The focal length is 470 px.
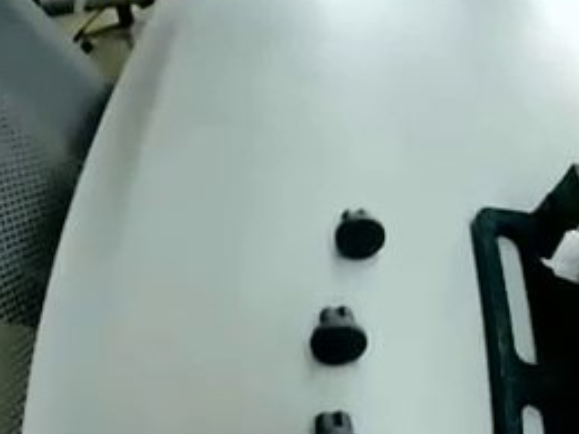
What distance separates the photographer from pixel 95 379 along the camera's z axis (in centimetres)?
15.2

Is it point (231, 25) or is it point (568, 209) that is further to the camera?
point (231, 25)

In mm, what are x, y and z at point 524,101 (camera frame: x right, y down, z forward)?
(131, -75, 247)

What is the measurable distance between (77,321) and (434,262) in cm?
14.0

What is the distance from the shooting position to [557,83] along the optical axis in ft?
0.866

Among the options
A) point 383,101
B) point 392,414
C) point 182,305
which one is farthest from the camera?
point 383,101

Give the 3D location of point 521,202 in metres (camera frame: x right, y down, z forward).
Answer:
(0.104, -0.012, 0.199)

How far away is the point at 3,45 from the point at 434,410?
25.8 cm

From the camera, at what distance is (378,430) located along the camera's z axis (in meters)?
0.139

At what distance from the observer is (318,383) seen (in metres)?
0.149

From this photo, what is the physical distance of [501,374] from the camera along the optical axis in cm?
14.5

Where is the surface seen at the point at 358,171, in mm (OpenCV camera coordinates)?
(30, -21, 208)

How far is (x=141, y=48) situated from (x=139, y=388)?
0.221 meters

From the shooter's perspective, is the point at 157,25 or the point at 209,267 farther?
the point at 157,25

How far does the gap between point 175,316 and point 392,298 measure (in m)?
0.080

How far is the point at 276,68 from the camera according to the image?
0.259m

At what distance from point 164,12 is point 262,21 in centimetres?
7.6

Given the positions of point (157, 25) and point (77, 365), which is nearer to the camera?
point (77, 365)

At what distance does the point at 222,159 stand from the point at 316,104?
5.8 centimetres

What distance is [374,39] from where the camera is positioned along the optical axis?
0.919 feet

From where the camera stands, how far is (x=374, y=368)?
0.152 meters

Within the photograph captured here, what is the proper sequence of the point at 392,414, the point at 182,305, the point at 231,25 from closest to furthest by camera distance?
the point at 392,414 < the point at 182,305 < the point at 231,25

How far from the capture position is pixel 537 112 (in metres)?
0.241
